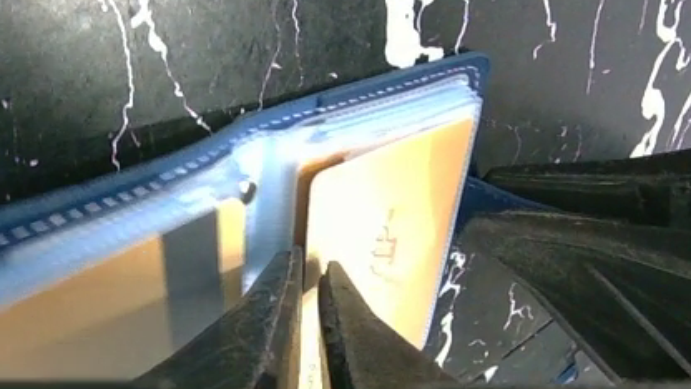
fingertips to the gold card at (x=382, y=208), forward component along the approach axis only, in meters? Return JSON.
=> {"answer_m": 0.018}
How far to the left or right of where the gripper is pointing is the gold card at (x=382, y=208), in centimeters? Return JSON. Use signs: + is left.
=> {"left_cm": -1.8}
